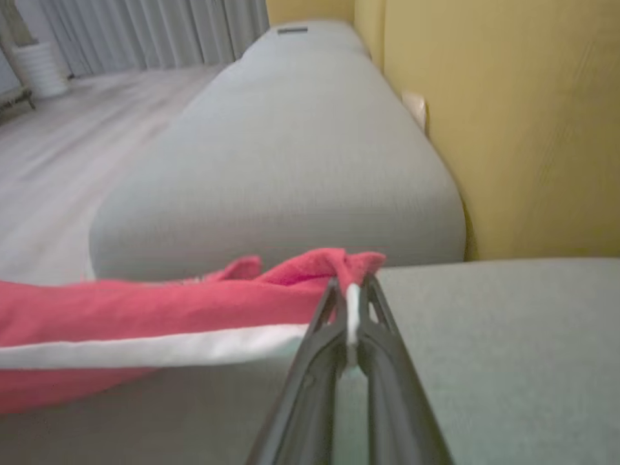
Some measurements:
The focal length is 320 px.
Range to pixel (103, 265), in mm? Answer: 476
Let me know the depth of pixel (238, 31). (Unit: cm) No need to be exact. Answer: 312
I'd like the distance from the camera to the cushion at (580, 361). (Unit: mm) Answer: 182
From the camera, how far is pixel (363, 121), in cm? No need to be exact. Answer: 60
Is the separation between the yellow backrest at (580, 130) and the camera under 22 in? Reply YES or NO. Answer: YES
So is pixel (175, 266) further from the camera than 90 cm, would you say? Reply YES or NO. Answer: NO
